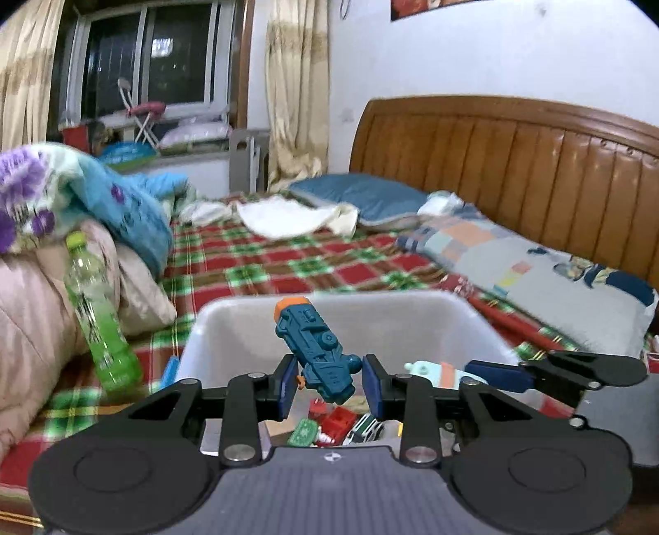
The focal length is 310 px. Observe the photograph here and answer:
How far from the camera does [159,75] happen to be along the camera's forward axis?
178.6cm

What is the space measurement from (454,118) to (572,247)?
69.9 cm

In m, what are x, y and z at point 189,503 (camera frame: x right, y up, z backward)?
(-0.025, -0.038, -0.042)

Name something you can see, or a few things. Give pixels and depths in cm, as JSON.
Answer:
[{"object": "white plastic bin", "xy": [231, 329], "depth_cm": 29.6}, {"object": "wooden headboard", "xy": [515, 144], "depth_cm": 82.1}, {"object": "green drink bottle", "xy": [99, 317], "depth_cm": 30.7}]

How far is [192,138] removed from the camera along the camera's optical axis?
1.782 metres

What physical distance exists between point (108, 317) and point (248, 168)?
1877 millimetres

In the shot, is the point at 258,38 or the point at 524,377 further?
the point at 258,38

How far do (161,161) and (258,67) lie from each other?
3.010 feet

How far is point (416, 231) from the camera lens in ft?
2.800

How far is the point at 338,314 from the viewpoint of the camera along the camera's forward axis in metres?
0.315

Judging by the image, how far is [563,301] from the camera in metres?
0.512

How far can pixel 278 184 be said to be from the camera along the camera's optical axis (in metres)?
1.833

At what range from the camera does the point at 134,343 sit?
0.430 m

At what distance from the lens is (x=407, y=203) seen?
1.033 m

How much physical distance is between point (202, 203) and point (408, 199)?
791 millimetres

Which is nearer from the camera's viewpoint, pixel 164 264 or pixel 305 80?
pixel 164 264

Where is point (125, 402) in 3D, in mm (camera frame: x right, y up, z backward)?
(-266, -143, -317)

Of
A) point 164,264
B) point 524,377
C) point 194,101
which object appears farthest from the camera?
point 194,101
